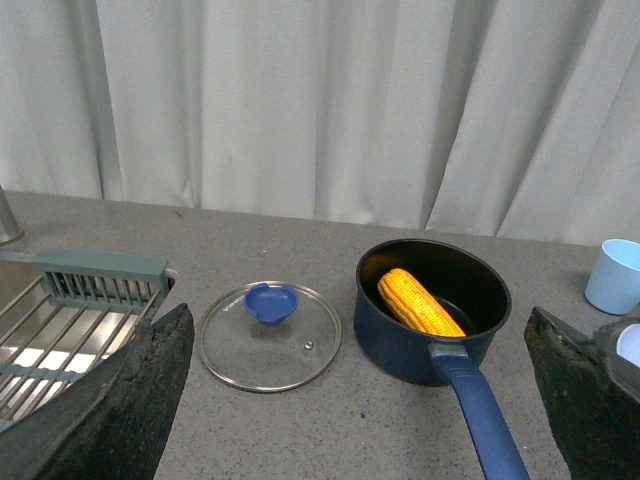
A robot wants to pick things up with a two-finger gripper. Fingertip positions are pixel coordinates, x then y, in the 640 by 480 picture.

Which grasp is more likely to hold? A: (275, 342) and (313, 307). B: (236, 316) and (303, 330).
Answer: B

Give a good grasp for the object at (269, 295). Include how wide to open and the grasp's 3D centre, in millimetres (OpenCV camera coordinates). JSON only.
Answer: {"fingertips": [[235, 321], [306, 319]], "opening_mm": 83, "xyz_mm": [-56, 87, 468]}

